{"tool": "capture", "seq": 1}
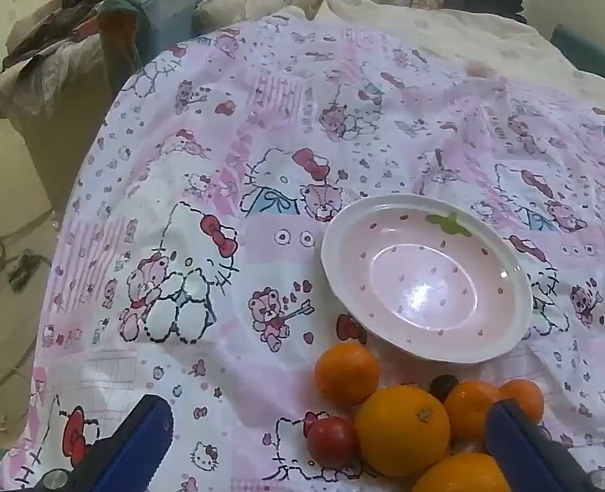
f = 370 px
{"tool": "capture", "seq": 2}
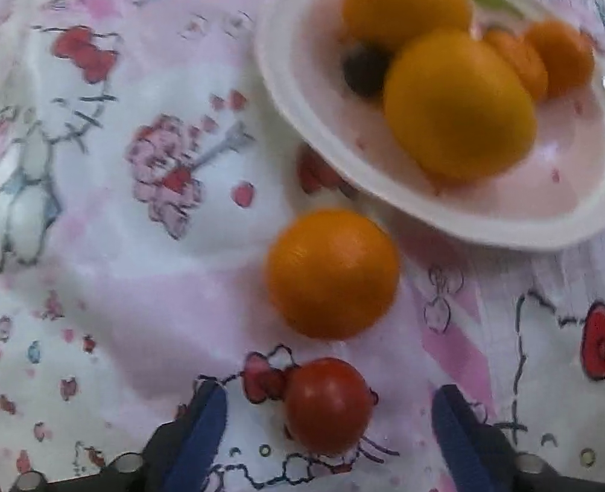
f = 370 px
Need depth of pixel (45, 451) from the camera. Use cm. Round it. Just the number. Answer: 10
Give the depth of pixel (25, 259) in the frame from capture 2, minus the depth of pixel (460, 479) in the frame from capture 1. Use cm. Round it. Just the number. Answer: -5
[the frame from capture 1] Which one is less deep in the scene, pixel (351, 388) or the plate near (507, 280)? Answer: pixel (351, 388)
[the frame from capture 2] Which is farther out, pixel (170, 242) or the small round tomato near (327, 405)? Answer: pixel (170, 242)
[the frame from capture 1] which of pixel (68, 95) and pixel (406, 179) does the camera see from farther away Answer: pixel (68, 95)
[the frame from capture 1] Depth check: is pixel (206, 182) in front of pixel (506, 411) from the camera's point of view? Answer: no
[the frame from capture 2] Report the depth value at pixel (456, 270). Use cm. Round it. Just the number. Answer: 14
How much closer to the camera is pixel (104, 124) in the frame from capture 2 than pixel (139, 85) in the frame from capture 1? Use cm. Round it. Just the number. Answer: 27
